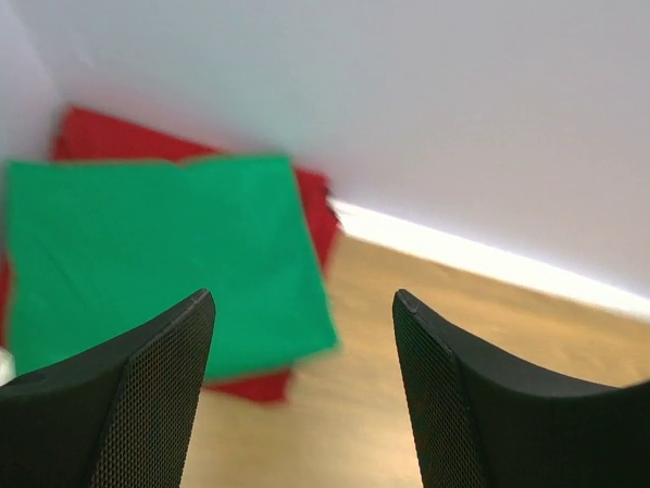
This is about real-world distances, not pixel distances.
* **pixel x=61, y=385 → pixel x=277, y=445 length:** 33.2 centimetres
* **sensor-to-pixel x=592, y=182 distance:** 34.8 centimetres
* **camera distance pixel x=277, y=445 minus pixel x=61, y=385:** 29.6 centimetres
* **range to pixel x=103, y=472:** 7.4 centimetres
